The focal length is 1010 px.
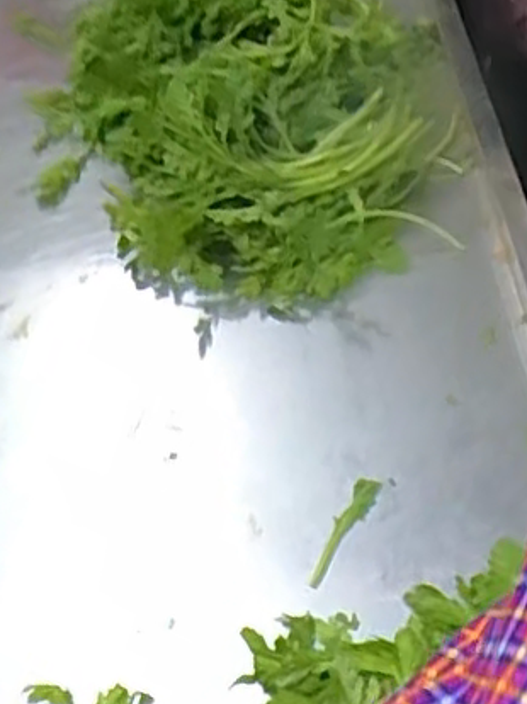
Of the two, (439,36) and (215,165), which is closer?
(215,165)

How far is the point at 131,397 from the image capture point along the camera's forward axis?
2.076 feet

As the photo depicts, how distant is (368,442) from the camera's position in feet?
1.890

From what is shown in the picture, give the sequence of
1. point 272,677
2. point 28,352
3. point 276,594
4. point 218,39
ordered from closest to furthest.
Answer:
point 272,677 < point 276,594 < point 28,352 < point 218,39

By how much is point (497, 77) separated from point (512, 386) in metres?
1.246

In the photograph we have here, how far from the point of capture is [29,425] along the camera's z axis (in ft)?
2.065

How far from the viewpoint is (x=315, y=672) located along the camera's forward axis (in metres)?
0.468

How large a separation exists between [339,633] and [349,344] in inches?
8.06

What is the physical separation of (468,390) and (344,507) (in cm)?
10.7

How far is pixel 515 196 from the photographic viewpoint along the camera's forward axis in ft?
2.186

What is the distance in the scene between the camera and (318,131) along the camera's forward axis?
2.371 ft

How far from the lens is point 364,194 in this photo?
0.681m

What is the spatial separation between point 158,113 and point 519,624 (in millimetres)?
494

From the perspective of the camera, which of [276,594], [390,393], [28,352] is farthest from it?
[28,352]

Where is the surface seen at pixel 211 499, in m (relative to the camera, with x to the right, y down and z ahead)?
(-0.029, 0.082, 0.565)

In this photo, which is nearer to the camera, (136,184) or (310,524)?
(310,524)

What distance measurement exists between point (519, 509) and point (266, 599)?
0.142 metres

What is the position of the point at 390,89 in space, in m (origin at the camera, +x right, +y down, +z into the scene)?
(0.093, -0.189, 0.753)

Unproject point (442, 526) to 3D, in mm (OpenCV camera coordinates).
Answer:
(95, 93, 528)

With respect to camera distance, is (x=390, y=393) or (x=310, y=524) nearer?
(x=310, y=524)

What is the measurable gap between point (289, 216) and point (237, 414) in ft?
0.438

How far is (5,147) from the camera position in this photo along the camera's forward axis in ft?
2.651

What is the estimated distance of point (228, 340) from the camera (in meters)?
0.670
